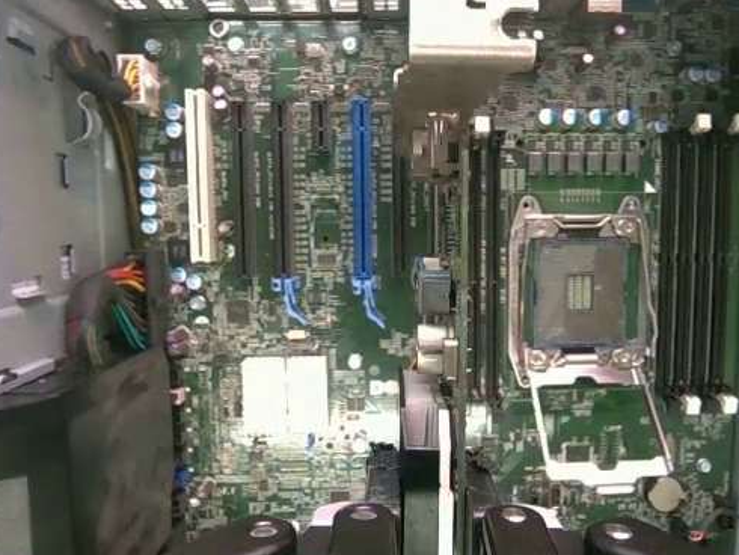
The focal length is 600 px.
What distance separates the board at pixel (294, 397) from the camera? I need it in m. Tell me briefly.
The distance between the lens and the board at pixel (294, 397) is 0.317 m.

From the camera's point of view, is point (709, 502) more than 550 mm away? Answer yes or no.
no

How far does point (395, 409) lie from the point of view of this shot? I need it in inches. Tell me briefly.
Point (395, 409) lies at roughly 12.7 in from the camera.

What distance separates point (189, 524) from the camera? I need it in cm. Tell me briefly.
The camera sees point (189, 524) at a depth of 32.9 cm.

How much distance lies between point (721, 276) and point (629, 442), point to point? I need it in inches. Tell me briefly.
A string stretched from point (721, 276) to point (629, 442) would measure 4.1 in.

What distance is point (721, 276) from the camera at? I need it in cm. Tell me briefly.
Point (721, 276) appears at a camera distance of 31.1 cm.

